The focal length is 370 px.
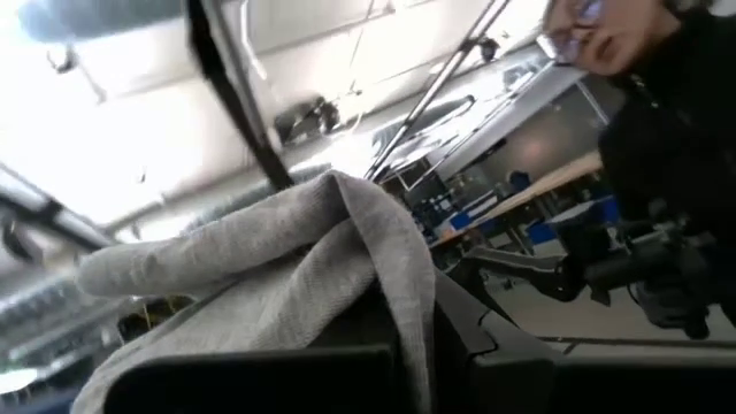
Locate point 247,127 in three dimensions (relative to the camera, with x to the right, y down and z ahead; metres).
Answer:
(-0.224, -0.152, 0.675)

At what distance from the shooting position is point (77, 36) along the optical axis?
160.9cm

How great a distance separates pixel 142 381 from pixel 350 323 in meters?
0.039

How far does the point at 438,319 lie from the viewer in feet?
0.249

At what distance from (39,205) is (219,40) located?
5.739 ft

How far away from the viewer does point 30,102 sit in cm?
238.1

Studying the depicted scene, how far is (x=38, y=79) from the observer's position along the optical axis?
7.491 ft

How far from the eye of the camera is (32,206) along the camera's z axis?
5.643 ft

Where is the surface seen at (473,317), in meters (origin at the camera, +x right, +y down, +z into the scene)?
(0.020, 0.021, 0.071)

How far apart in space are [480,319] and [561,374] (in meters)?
0.036

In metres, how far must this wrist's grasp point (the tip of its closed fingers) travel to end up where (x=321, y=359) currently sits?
0.075

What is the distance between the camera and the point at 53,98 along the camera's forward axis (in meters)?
2.442

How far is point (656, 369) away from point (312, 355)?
0.033m

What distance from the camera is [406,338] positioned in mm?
70

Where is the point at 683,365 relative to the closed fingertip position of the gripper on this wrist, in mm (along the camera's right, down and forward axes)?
(19, -4, -75)

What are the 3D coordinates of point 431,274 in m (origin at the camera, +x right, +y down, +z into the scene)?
(0.014, 0.015, 0.088)

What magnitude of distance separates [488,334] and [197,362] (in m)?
0.048

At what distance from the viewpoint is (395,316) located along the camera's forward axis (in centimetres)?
7.2

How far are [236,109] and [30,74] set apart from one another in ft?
8.074

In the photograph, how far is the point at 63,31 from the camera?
1562 millimetres
